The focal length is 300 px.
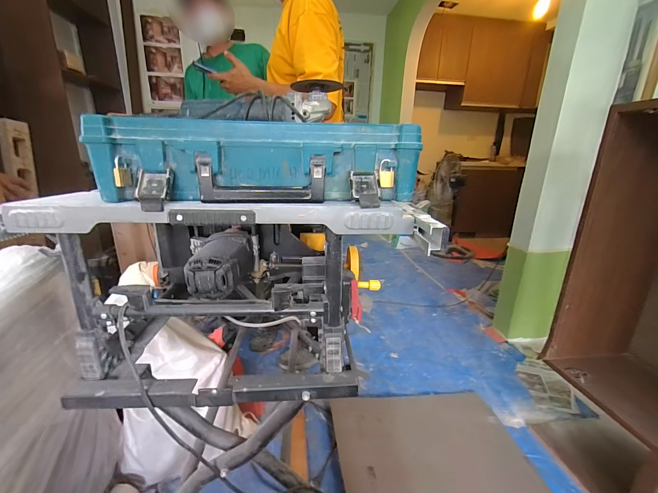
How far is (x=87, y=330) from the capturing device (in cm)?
47.5

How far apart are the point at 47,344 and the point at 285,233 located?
50.7 centimetres

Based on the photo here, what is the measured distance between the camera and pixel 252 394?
48.4 centimetres

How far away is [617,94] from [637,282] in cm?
77.8

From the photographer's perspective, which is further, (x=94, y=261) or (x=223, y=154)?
(x=94, y=261)

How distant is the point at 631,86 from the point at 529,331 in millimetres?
1151

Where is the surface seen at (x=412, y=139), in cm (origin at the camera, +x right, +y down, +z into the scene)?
(12.1, -15.4, 42.7)

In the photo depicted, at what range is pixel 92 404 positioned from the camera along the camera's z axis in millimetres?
461

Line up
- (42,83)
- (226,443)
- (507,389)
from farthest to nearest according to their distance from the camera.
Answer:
1. (42,83)
2. (507,389)
3. (226,443)

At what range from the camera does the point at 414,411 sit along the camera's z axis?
44.03 inches

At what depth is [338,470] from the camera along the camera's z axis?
90.1cm

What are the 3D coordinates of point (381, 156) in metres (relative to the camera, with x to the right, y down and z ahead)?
(0.081, -0.137, 0.453)

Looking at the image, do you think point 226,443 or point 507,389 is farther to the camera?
point 507,389

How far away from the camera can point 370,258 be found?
2825mm

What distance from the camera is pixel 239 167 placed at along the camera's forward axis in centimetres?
43.9

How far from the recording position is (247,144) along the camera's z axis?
42.8cm

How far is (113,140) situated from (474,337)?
5.647ft

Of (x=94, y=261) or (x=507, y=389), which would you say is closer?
(x=507, y=389)

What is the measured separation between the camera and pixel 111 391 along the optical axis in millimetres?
471

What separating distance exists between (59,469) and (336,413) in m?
0.750

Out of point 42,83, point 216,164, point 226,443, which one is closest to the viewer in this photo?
point 216,164

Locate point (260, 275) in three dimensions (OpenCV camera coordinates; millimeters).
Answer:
(-170, 72, 736)

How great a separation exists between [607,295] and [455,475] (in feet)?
2.407
